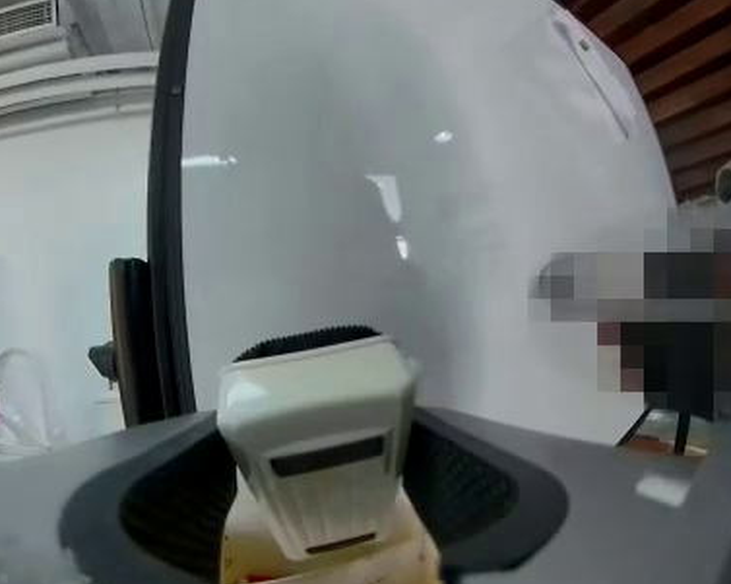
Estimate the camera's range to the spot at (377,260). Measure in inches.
About 7.9 in from the camera.
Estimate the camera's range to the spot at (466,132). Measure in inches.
About 9.8 in from the camera.
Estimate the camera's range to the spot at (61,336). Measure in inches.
About 47.5 in from the camera.
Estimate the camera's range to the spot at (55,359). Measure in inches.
About 46.5 in from the camera.
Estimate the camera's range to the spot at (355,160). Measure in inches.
About 7.7 in from the camera.
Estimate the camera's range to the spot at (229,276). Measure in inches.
About 6.2 in from the camera.
